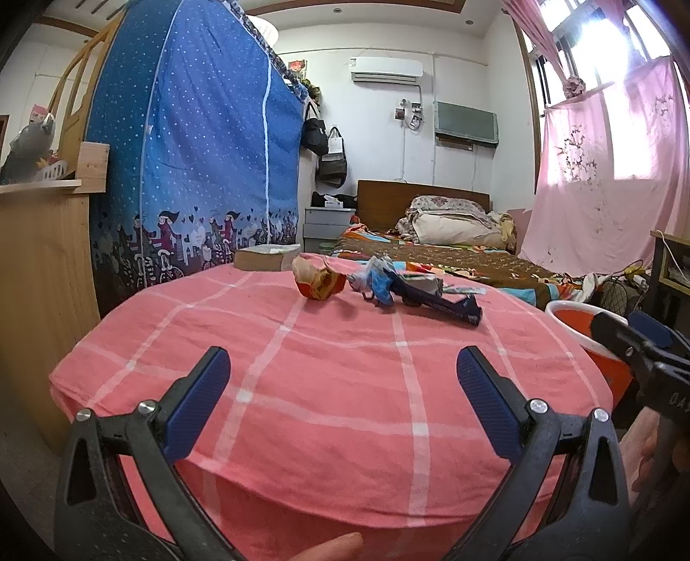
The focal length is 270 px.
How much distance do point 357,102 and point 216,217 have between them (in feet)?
7.867

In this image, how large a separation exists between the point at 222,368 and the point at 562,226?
6.340ft

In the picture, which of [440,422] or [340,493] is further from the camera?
[440,422]

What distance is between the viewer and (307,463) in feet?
0.349

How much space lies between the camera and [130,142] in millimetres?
518

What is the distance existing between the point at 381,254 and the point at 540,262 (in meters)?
1.161

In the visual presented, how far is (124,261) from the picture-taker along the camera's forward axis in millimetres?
617

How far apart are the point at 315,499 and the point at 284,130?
70.42 inches

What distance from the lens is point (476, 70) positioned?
84.91 inches

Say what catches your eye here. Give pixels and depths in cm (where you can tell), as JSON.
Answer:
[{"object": "wooden cabinet", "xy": [39, 268]}, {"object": "blue crumpled wrapper", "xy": [380, 285], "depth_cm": 29.5}, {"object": "brown box", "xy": [265, 257], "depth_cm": 43.3}, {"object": "crumpled orange-and-tan wrapper", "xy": [317, 281], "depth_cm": 30.2}, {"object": "long dark blue wrapper", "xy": [444, 302], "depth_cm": 26.4}, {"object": "blue dotted fabric wardrobe", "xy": [194, 151], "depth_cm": 73.3}]

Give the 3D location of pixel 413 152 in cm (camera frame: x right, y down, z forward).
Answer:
(78.0, -130.8, 254.7)

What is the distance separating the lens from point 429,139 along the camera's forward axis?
8.143 ft

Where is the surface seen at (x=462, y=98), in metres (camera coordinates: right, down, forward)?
(1.398, -2.010, 2.293)

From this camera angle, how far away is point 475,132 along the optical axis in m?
2.292

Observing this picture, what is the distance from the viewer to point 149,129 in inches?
20.86

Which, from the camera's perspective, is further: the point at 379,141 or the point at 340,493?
the point at 379,141

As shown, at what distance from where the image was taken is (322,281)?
0.308 meters

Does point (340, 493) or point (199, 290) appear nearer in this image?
point (340, 493)
